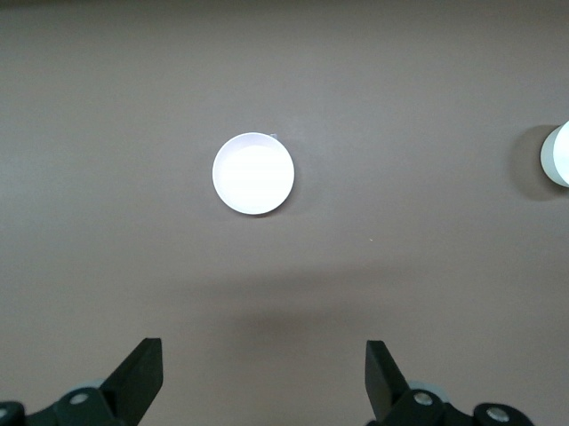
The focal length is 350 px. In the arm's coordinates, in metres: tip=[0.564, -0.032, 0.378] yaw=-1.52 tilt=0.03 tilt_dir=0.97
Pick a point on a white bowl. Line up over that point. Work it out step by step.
White bowl: at (253, 168)
Where the gripper would land: (287, 238)
Offset right in the image ≈ -0.051 m
Offset up in the image ≈ 0.113 m
Image right, in the arm's axes = (cos(yaw), sin(yaw)) = (cos(-1.52), sin(-1.52)) = (0.051, -0.999)
Image up, in the arm's axes = (-sin(yaw), cos(yaw)) = (0.999, 0.051)
Move = offset right × image right + offset up × image up = -0.051 × (0.051, -0.999) + 0.113 × (0.999, 0.051) = (0.110, 0.057) m
New position = tip + move = (0.564, -0.032) + (0.110, 0.057) = (0.674, 0.025) m
Distance to move = √(0.110² + 0.057²) = 0.124 m
Lined up to begin with (within 0.02 m)? 0.124 ≥ 0.02, so no
